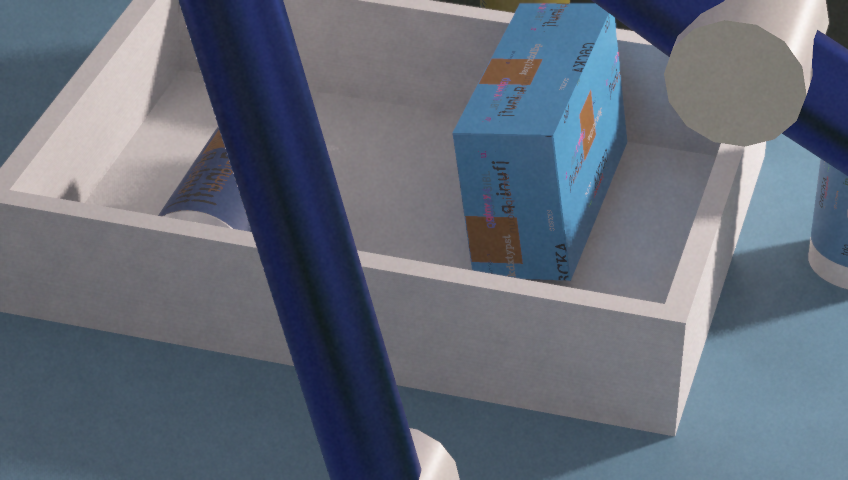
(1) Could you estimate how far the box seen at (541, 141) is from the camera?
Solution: Approximately 1.44 meters.
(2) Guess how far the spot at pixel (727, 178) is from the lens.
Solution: Approximately 1.46 meters.
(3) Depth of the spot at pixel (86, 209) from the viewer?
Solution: Approximately 1.42 meters.
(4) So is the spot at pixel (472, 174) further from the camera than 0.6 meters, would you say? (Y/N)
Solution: Y.
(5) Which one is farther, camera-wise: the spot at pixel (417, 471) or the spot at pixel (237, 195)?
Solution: The spot at pixel (237, 195).
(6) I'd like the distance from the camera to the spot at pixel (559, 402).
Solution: Approximately 1.39 meters.
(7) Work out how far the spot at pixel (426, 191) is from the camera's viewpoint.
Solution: Approximately 1.58 meters.
